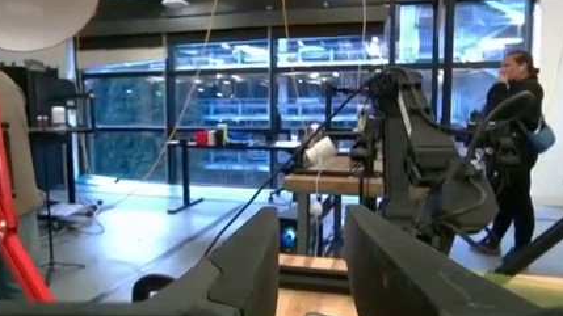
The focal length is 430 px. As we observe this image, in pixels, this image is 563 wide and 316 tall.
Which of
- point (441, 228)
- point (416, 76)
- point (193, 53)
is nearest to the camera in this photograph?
point (441, 228)

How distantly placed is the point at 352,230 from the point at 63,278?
3326 mm

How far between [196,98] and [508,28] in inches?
139.56

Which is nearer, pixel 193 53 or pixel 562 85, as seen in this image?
pixel 562 85

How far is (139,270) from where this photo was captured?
10.081 ft

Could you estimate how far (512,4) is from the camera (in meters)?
4.373

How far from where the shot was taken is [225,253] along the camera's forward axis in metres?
0.078

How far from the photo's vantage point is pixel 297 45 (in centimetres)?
490.3

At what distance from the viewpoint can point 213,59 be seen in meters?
5.112

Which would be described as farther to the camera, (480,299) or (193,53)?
(193,53)

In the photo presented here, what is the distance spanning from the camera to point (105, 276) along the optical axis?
2.965 m

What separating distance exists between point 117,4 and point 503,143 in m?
4.876

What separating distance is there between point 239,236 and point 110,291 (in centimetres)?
298.5

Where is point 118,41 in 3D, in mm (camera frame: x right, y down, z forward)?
(-2063, -1479, 5320)

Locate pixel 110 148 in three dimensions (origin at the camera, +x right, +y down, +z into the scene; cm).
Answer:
(-218.8, -11.9, 540.9)

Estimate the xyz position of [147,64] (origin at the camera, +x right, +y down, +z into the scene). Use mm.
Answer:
(-1671, -1162, 5255)

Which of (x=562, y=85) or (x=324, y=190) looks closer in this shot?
(x=324, y=190)

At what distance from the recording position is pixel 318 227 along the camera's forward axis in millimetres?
2505

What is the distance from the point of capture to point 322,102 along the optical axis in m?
4.894

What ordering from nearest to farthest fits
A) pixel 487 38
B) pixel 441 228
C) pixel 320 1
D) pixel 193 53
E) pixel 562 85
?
pixel 441 228, pixel 562 85, pixel 487 38, pixel 320 1, pixel 193 53

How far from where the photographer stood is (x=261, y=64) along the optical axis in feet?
16.421

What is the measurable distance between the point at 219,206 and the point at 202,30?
6.991 feet

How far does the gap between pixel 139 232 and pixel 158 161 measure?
149.3cm
